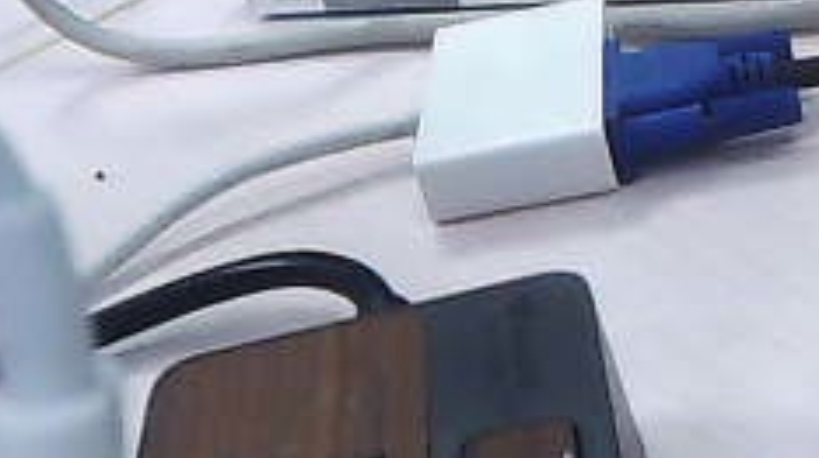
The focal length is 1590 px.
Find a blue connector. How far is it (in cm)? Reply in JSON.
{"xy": [687, 96], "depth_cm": 31.2}
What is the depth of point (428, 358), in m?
0.23
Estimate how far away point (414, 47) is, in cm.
39.6
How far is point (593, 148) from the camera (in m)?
0.31
